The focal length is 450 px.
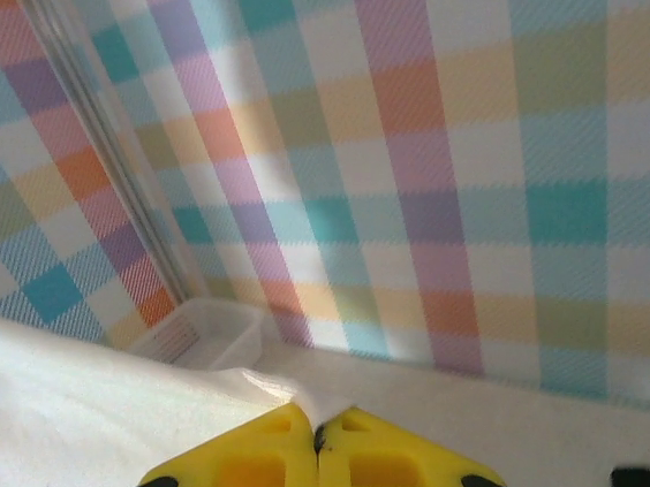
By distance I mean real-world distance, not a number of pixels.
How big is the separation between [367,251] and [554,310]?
29.2 cm

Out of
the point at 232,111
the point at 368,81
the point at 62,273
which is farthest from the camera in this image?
the point at 62,273

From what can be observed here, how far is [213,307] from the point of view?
1.033 metres

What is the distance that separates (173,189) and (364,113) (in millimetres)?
470

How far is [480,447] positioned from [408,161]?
1.385ft

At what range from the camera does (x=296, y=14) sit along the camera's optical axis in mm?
609

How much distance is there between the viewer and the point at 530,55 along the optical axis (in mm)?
507

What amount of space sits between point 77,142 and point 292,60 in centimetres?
51.0

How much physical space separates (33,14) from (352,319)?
2.655 feet

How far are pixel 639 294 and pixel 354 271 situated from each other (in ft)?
1.343

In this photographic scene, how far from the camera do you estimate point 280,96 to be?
2.256 ft

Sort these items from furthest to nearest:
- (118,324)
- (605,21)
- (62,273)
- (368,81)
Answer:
(118,324) > (62,273) > (368,81) > (605,21)

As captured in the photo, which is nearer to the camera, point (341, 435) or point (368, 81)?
point (341, 435)

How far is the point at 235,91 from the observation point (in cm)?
72.2

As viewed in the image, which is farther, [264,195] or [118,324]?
[118,324]

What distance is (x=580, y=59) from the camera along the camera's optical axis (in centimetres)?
48.7

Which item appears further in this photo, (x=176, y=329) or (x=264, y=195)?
(x=176, y=329)

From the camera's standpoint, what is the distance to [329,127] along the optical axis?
67.5 centimetres

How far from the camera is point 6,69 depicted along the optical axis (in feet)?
2.566

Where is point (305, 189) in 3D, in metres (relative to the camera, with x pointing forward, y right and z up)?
(0.756, -0.032, 0.090)

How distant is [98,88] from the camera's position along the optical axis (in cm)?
87.3

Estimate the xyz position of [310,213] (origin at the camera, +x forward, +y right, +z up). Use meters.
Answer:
(0.777, -0.025, 0.051)

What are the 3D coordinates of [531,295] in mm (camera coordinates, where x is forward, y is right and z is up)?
(654, 296, -75)
